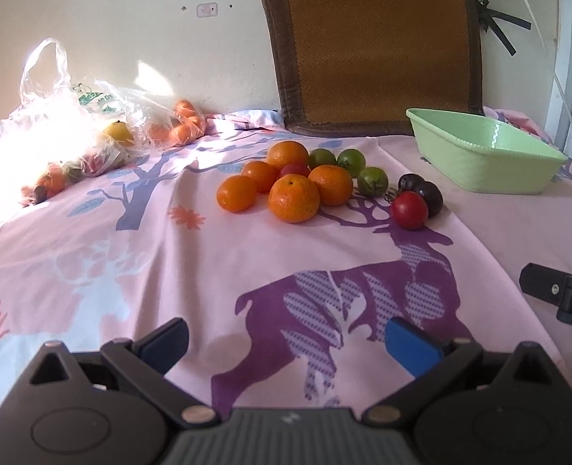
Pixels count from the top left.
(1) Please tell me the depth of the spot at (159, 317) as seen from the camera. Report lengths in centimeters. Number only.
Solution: 16.6
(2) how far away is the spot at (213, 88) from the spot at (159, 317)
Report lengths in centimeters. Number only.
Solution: 43.7
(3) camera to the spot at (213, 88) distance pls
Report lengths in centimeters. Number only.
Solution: 48.4
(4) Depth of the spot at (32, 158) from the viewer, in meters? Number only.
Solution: 0.329
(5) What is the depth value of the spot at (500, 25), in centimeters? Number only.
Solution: 41.0
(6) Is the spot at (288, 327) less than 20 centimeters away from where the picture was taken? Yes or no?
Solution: Yes.
